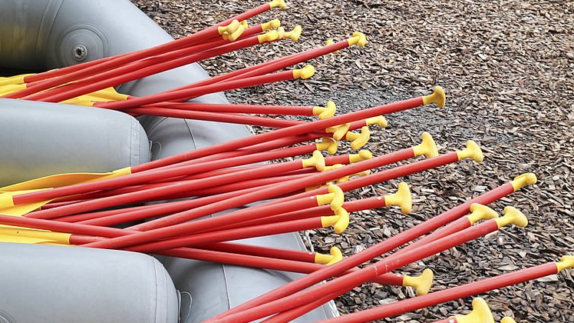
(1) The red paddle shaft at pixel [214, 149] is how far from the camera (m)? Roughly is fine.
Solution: 1.99 m
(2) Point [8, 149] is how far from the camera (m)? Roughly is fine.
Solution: 1.97 m
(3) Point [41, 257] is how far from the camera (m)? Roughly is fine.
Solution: 1.66 m
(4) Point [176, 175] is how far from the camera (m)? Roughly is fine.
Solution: 1.92 m
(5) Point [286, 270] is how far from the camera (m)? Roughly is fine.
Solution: 1.85 m
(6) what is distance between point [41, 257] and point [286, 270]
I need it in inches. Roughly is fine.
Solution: 18 in
